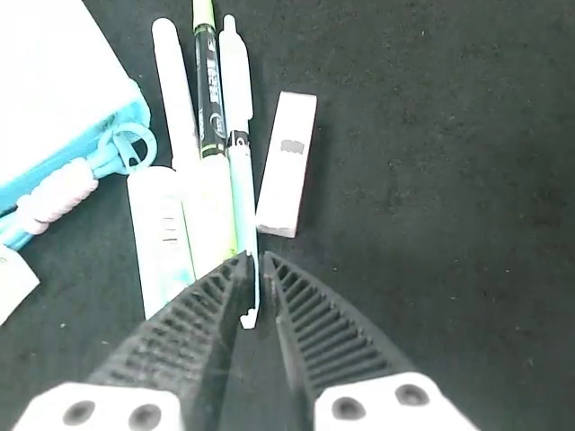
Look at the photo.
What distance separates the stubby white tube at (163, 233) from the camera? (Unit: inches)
about 6.2 inches
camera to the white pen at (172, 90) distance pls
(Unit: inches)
about 7.0 inches
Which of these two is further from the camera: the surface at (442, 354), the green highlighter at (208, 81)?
the green highlighter at (208, 81)
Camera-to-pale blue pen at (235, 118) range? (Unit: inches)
about 6.9 inches
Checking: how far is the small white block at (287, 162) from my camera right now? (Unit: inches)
about 6.6 inches
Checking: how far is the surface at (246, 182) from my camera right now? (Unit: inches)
about 6.7 inches
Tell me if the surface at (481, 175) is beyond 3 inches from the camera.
yes
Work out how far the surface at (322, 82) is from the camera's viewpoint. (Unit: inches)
about 7.5 inches
